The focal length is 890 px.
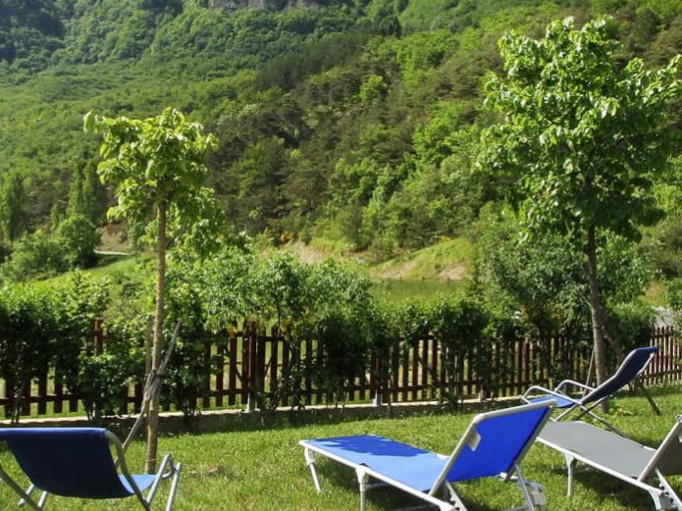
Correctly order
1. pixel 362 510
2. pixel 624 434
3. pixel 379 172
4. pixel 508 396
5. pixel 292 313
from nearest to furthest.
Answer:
pixel 362 510, pixel 624 434, pixel 292 313, pixel 508 396, pixel 379 172

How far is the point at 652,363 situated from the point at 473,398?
3947 mm

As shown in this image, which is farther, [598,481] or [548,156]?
[548,156]

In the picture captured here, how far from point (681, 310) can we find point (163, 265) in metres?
11.6

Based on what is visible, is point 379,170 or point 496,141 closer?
point 496,141

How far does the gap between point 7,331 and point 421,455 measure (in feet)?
13.2

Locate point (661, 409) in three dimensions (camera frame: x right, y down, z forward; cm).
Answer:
(329, 159, 943)

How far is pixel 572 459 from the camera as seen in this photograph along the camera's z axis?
5334 millimetres

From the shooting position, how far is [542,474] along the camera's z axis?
18.9 ft

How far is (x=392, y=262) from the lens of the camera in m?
67.7

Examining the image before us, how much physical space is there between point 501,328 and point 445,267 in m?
50.0

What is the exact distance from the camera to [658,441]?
7064 millimetres

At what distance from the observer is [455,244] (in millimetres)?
63136

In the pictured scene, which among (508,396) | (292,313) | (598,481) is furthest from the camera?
(508,396)

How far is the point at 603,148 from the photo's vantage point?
8379 millimetres

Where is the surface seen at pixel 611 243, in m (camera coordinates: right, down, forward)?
(3.62, -0.16, 12.24)

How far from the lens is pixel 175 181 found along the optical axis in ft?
17.6

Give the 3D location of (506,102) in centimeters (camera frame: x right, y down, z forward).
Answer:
(154, -143, 846)

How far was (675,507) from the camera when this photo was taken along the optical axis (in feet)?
14.8

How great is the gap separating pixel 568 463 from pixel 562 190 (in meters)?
3.57

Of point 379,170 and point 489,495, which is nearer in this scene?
point 489,495

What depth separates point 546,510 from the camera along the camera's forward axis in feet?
15.4

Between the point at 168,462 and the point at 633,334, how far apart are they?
10.4 m
